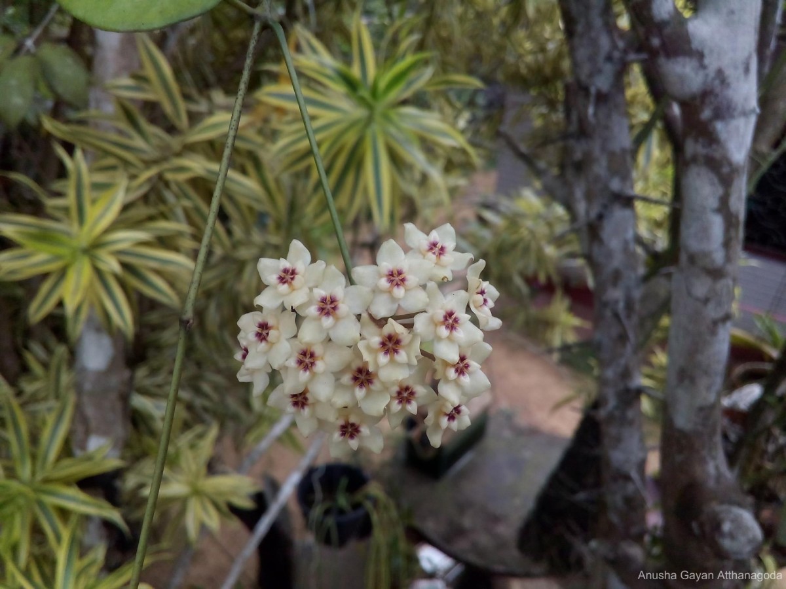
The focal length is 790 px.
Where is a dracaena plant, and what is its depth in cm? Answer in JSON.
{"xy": [369, 125], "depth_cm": 134.0}
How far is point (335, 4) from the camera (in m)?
1.600
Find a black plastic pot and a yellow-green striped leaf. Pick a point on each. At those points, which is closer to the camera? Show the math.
Black plastic pot: pixel (334, 503), depth ≈ 179.1 cm
Yellow-green striped leaf: pixel (101, 141), depth ≈ 123.5 cm
Depths: 123.5 < 179.1
Closer: yellow-green striped leaf
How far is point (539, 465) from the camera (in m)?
1.943
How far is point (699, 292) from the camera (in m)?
0.964
